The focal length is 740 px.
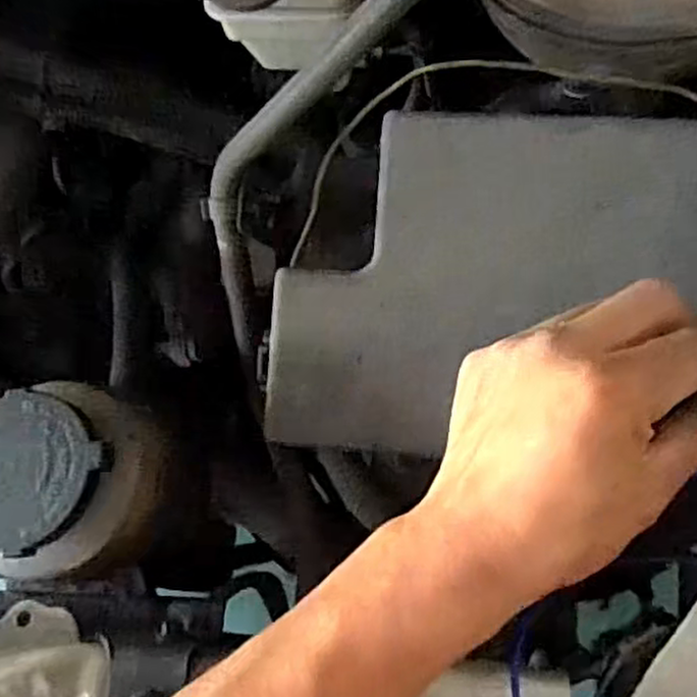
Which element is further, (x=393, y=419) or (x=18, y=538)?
(x=393, y=419)

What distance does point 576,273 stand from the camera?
13.38 inches

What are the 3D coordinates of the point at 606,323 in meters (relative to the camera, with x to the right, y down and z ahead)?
(0.091, -0.009, 0.251)

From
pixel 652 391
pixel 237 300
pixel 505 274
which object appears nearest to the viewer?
pixel 652 391

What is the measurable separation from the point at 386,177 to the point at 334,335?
81 millimetres

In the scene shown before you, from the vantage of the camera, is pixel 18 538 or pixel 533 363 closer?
pixel 533 363

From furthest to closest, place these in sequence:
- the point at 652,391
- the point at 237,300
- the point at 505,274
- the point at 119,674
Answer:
the point at 237,300 > the point at 505,274 > the point at 119,674 > the point at 652,391

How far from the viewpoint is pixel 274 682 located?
24.3 cm

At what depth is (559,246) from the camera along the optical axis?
1.119 ft

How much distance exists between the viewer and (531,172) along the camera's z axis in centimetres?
34.1

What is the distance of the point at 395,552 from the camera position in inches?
10.23

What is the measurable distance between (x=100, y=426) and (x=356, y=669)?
15.8 cm

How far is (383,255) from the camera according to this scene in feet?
1.158

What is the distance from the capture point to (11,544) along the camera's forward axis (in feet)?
1.031

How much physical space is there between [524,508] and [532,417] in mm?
30

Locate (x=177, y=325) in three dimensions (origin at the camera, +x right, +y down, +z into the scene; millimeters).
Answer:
(-125, -18, 568)

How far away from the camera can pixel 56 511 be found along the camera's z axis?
1.041ft

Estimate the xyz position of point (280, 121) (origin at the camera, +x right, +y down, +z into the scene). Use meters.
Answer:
(-0.032, -0.114, 0.371)

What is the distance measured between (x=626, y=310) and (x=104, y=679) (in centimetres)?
25.6

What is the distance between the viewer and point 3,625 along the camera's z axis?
1.169ft

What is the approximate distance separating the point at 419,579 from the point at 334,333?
14.4 cm

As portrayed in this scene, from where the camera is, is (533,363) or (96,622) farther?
(96,622)
